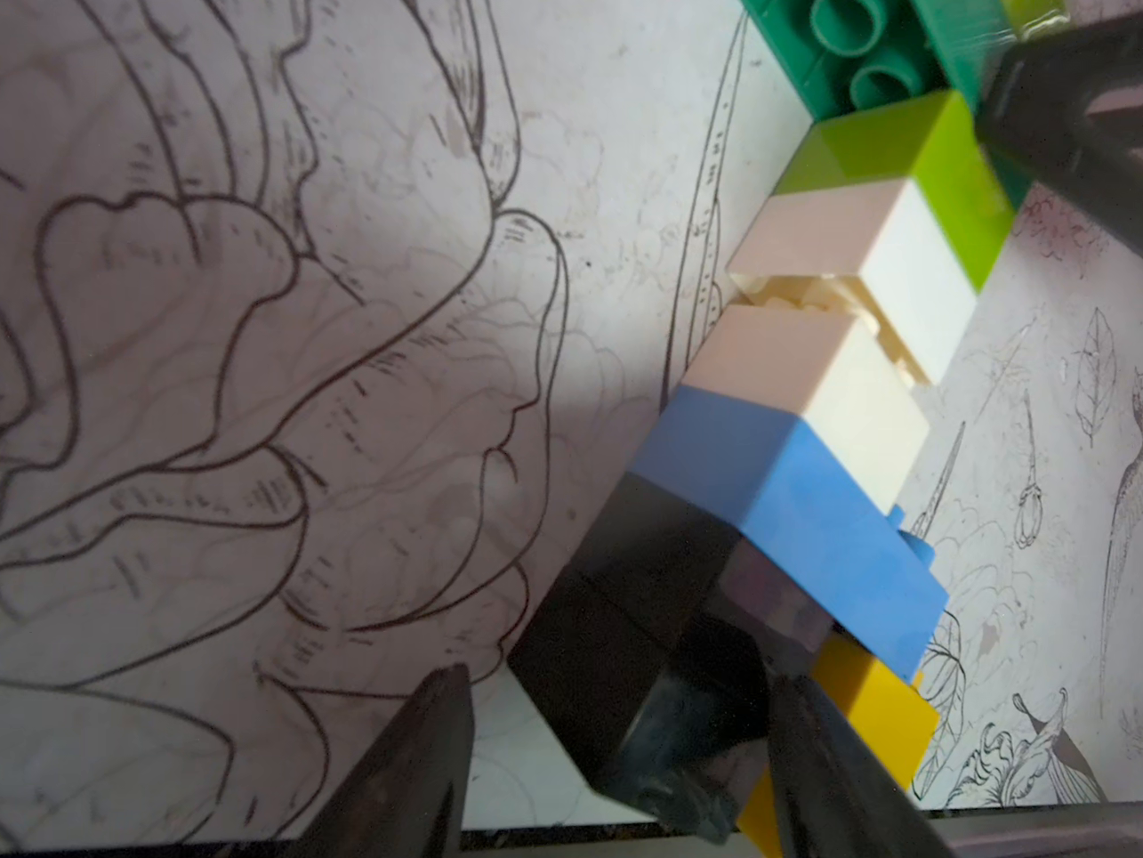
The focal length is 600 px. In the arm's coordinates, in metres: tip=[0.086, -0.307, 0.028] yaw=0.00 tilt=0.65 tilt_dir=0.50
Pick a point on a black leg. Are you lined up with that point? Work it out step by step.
Black leg: at (626, 611)
Spot straight below the gripper: (623, 708)
Error right in the picture ≈ 0.002 m
Error up in the picture ≈ 0.013 m
Picture right, in the arm's axes = (cos(yaw), sin(yaw)) = (cos(0.00), sin(0.00)) = (1.000, 0.000)
Picture up, in the arm's axes = (-sin(yaw), cos(yaw)) = (0.000, 1.000)
Move = error right * picture right + error up * picture up = 0.002 * (1.000, 0.000) + 0.013 * (0.000, 1.000) = (0.002, 0.013) m
Target = tip + move = (0.086, -0.307) + (0.002, 0.013) = (0.088, -0.294) m
Length of the move = sqrt(0.002^2 + 0.013^2) = 0.013 m
Lined up (within 0.02 m)? 0.013 < 0.02, so yes
